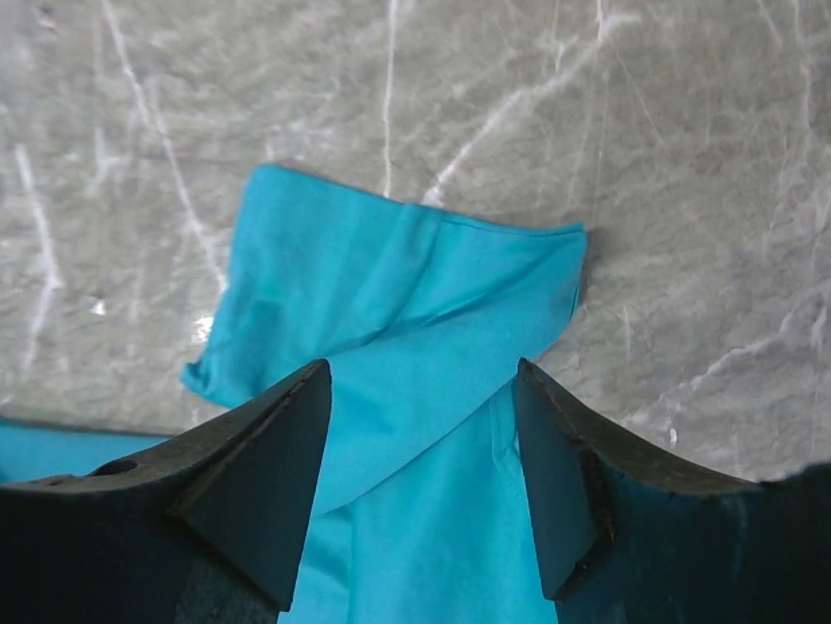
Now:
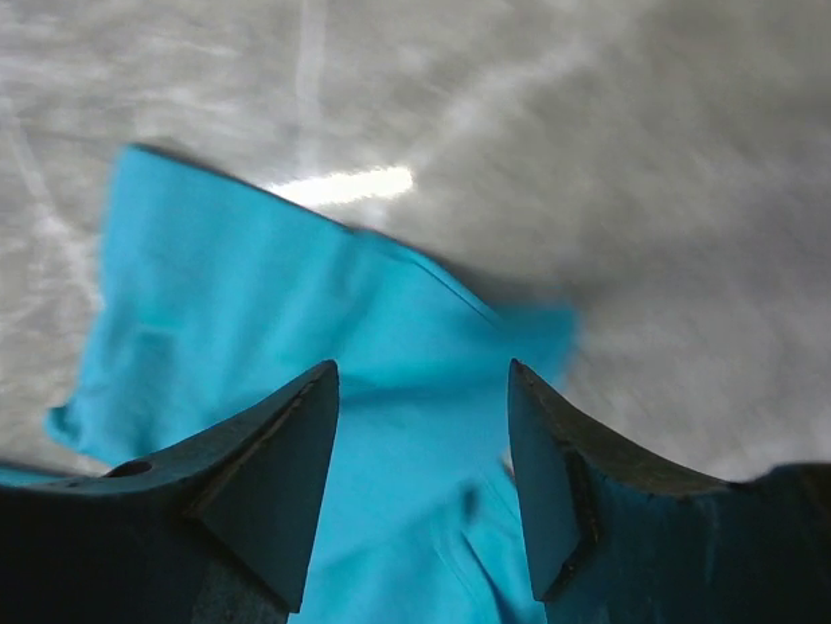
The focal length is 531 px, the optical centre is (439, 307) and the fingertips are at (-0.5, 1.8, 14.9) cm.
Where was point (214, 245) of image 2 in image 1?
[317, 228]
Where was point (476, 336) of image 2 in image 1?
[517, 264]
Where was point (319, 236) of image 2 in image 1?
[396, 215]
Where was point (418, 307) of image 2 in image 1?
[472, 253]
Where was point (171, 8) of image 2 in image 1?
[294, 72]
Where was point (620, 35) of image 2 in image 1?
[598, 65]
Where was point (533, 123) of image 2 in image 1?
[540, 123]
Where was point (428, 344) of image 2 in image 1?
[482, 276]
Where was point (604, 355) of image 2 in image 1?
[605, 277]
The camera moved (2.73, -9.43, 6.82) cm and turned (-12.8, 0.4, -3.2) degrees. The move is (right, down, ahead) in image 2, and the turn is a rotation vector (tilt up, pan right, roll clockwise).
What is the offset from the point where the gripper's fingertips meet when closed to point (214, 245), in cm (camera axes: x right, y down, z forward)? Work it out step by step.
In image 1: (317, 228)
Lens distortion: small
With the camera's turn undone = (317, 228) rotated by (12.8, -0.4, 3.2) degrees = (314, 93)
Shift in y = 93 - 245 = -152 px
Pixels from centre = 93 - 307 = -214 px
Depth = (focal length * move down - pixels from centre * move ahead) / shift = (531 * (-9.43) - (-214) * 6.82) / (-152) = (-5007.33 - (-1459.48)) / (-152) = -3547.85 / (-152) = 23.3 cm
Right of the camera = (x - centre x) * depth / focal length = (214 - 439) * 23.3 / 531 = -9.9 cm
Down from the camera = (y - centre y) * depth / focal length = (245 - 307) * 23.3 / 531 = -2.7 cm
From the fingertips = (right, down, depth) - fingertips = (-9.9, -2.7, 23.3) - (-0.5, 1.8, 14.9) = (-9.4, -4.5, 8.4) cm
Between the fingers? no
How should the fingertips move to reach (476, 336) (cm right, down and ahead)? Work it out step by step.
In image 1: (517, 264)
Lens distortion: small
With the camera's turn undone = (517, 264) rotated by (12.8, -0.4, 3.2) degrees = (522, 145)
Shift in y = 145 - 336 = -191 px
Pixels from centre = 145 - 307 = -162 px
Depth = (focal length * move down - pixels from centre * move ahead) / shift = (531 * (-9.43) - (-162) * 6.82) / (-191) = (-5007.33 - (-1104.84)) / (-191) = -3902.49 / (-191) = 20.4 cm
Right of the camera = (x - centre x) * depth / focal length = (476 - 439) * 20.4 / 531 = 1.4 cm
Down from the camera = (y - centre y) * depth / focal length = (336 - 307) * 20.4 / 531 = 1.1 cm
From the fingertips = (right, down, depth) - fingertips = (1.4, 1.1, 20.4) - (-0.5, 1.8, 14.9) = (1.9, -0.7, 5.5) cm
Between the fingers? no
